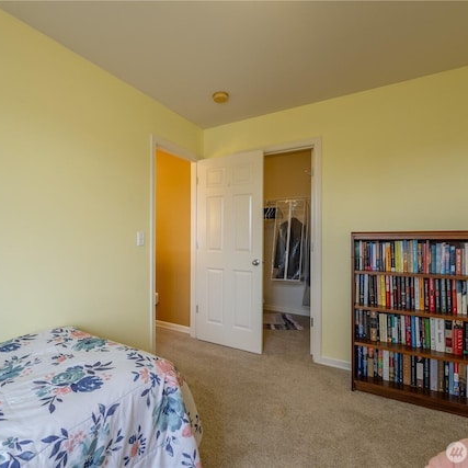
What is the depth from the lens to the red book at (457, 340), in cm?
185.4
